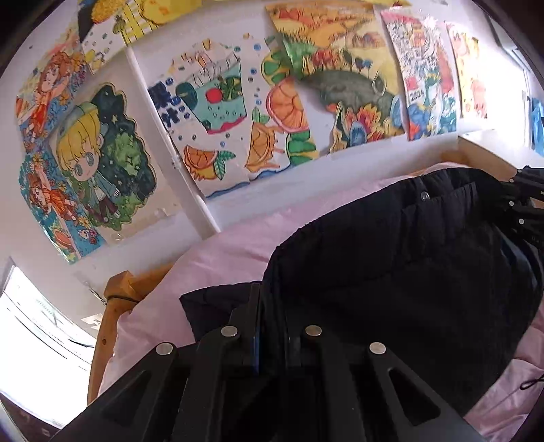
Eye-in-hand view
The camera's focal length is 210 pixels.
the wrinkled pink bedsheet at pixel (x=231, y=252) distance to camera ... 15 inches
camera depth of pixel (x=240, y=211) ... 18 inches
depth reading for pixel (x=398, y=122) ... 15 inches
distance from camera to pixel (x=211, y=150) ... 14 inches
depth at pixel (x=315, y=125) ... 15 inches
